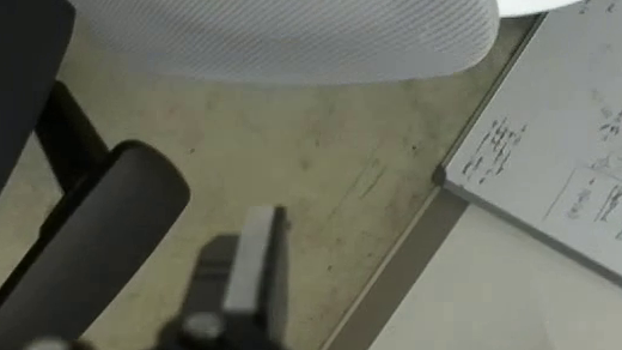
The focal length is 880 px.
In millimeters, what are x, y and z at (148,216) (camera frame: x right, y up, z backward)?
(-147, -37, -812)

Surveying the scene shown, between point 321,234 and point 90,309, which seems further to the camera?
point 321,234

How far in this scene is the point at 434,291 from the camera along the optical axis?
1.70 meters

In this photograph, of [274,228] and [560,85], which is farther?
[560,85]

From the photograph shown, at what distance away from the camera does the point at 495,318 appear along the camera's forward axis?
1.58 m

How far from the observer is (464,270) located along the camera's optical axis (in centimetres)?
167.3

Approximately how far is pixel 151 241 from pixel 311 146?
82.8 cm

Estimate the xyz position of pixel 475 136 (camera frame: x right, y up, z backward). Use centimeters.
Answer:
(33.8, 8.0, -178.3)

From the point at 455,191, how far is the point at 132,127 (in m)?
0.68

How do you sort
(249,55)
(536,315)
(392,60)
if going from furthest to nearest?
(536,315) → (249,55) → (392,60)

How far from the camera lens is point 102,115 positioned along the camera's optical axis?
138.6 cm

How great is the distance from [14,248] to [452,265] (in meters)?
0.80

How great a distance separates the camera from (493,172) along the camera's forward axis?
5.610 feet

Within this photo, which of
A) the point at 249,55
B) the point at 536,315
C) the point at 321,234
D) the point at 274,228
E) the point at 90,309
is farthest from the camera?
the point at 321,234

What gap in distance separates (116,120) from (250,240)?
130.2 cm

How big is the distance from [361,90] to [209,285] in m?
1.53

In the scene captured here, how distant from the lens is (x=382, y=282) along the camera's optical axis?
1794 mm

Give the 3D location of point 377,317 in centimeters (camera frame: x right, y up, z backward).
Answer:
(13.4, -28.4, -176.6)

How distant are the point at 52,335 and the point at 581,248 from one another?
998mm

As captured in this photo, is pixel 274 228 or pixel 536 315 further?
pixel 536 315

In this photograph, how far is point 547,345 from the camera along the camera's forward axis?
148.5cm

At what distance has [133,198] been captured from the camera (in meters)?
0.80

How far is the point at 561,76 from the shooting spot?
169.7 cm
